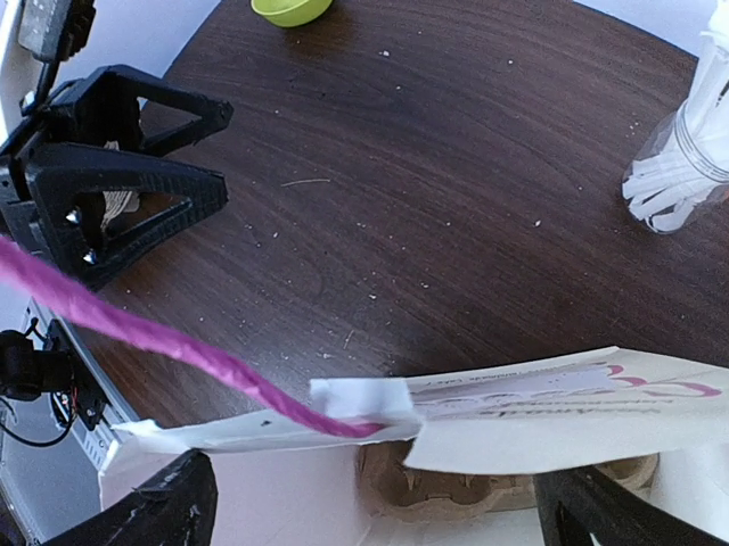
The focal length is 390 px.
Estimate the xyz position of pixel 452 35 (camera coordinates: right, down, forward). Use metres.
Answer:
(0.092, -0.261, 0.370)

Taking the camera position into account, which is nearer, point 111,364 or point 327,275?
point 327,275

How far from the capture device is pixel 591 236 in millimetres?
296

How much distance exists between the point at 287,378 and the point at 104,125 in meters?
0.269

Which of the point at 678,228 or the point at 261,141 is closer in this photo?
the point at 678,228

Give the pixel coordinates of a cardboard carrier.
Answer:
(501,484)

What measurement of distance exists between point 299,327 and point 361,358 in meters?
0.068

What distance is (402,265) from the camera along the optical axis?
1.120ft

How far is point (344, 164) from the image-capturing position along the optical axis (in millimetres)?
376

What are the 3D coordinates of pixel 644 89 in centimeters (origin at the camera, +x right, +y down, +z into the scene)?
(28.2, -18.6, 29.8)

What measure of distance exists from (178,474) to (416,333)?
0.873ft

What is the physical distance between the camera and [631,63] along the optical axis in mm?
306

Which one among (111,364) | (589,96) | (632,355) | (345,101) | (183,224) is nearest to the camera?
(183,224)

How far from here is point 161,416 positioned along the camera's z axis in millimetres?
393

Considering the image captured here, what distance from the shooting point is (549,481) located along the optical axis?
84 mm

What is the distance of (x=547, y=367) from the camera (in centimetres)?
28.8

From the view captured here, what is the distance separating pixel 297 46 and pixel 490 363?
429mm

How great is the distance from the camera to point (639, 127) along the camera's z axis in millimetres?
295
